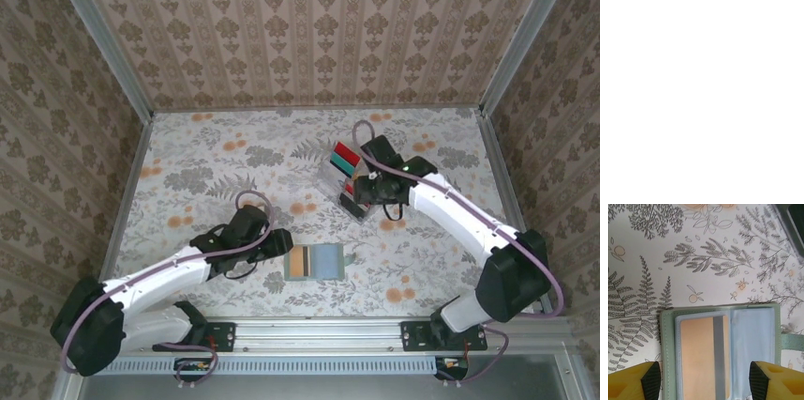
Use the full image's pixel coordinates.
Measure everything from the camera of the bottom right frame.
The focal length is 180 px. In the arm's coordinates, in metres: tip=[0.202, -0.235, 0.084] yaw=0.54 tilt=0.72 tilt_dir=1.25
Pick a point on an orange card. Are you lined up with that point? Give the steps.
Orange card: pixel (698, 364)
Where the gripper would land, going straight down: (657, 344)
Offset right in the picture: about 0.035 m
Offset up in the picture: about -0.022 m
Picture right, in the arm's axes = (cos(yaw), sin(yaw)) = (cos(0.54), sin(0.54)) = (0.858, 0.514)
Picture up, in the arm's axes = (-sin(yaw), cos(yaw)) = (-0.514, 0.858)
Move = offset right * picture right + offset up * picture up = 0.035 * (0.858, 0.514) + (-0.022) * (-0.514, 0.858) = (0.041, -0.001) m
Goal = tip + move = (0.202, -0.235) + (0.041, -0.001) = (0.243, -0.236) m
Length of the move = sqrt(0.041^2 + (-0.001)^2) = 0.041 m
Lined up (within 0.02 m)? 0.041 >= 0.02, so no
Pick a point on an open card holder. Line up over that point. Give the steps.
Open card holder: pixel (751, 345)
Where the gripper would land, going straight down: (657, 344)
Offset right in the picture: about 0.107 m
Offset up in the picture: about -0.015 m
Picture right, in the arm's axes = (cos(yaw), sin(yaw)) = (cos(0.54), sin(0.54)) = (0.858, 0.514)
Picture up, in the arm's axes = (-sin(yaw), cos(yaw)) = (-0.514, 0.858)
Move = offset right * picture right + offset up * picture up = 0.107 * (0.858, 0.514) + (-0.015) * (-0.514, 0.858) = (0.100, 0.042) m
Goal = tip + move = (0.202, -0.235) + (0.100, 0.042) = (0.302, -0.193) m
Length of the move = sqrt(0.100^2 + 0.042^2) = 0.108 m
Lined up to begin with (within 0.02 m)? 0.108 >= 0.02, so no
